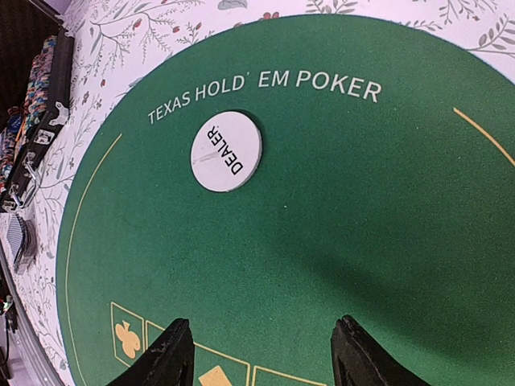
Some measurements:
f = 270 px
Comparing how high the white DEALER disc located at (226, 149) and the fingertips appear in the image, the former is higher.
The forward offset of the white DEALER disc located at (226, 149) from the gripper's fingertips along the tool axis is 8.7 cm.
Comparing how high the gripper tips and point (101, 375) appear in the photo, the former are higher.
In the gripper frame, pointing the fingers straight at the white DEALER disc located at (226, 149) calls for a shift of 1.9 cm left and 4.4 cm up.
